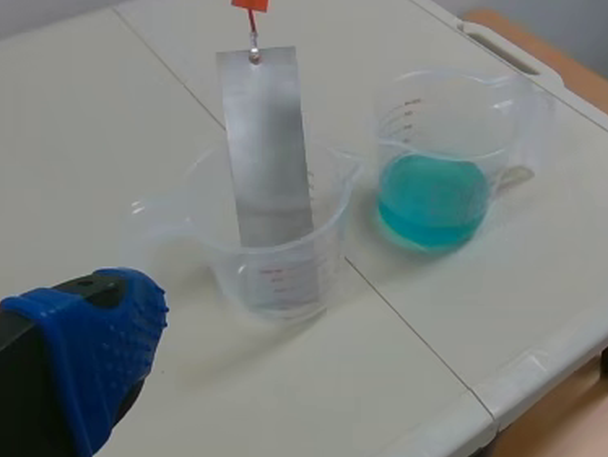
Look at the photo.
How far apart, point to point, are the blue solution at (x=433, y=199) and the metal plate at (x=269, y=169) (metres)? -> 0.106 metres
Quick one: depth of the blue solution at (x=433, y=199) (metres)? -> 0.404 metres
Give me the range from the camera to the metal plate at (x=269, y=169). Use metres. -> 0.379 metres
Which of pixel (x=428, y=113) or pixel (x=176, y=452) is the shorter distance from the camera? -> pixel (x=176, y=452)
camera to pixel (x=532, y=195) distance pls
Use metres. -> 0.463 metres
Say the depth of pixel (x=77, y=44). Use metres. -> 0.616 metres
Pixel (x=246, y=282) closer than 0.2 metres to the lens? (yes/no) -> no
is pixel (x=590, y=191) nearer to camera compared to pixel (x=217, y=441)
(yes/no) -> no
